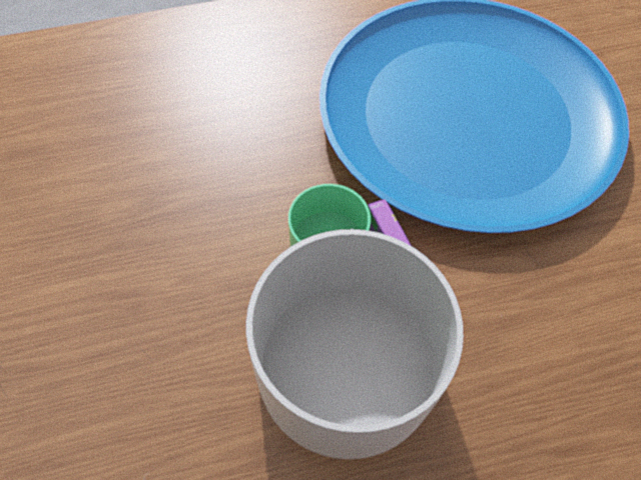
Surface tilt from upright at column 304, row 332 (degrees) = 90
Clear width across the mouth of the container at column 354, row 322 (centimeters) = 11.9
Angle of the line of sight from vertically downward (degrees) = 30
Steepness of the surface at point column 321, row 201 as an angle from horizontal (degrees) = 89
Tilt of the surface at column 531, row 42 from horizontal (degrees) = 20
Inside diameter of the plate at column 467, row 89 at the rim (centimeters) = 25.0
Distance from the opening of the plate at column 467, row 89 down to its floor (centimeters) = 1.8
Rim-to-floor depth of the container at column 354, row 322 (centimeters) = 7.6
